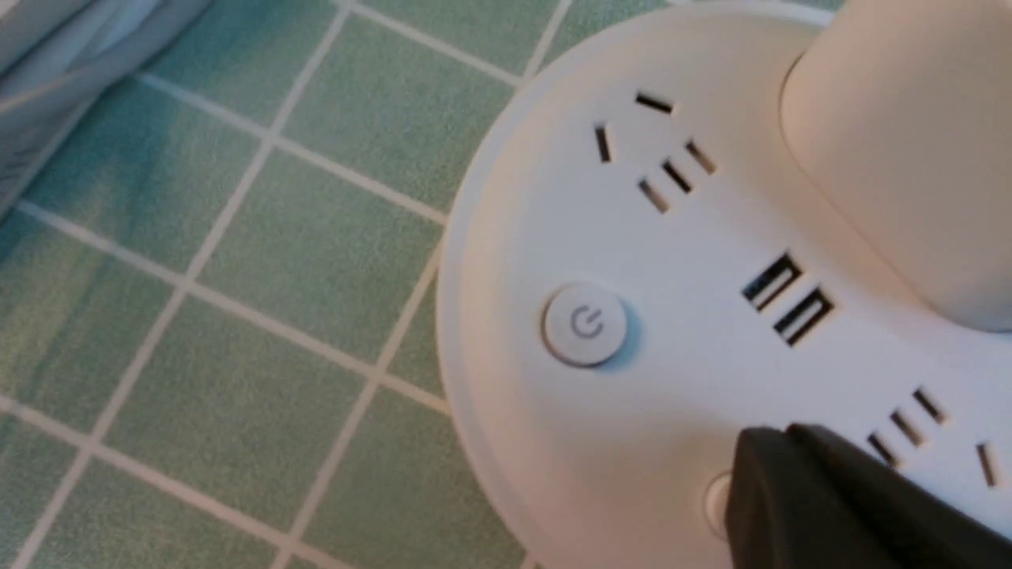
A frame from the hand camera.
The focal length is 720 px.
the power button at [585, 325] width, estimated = 1.5 centimetres
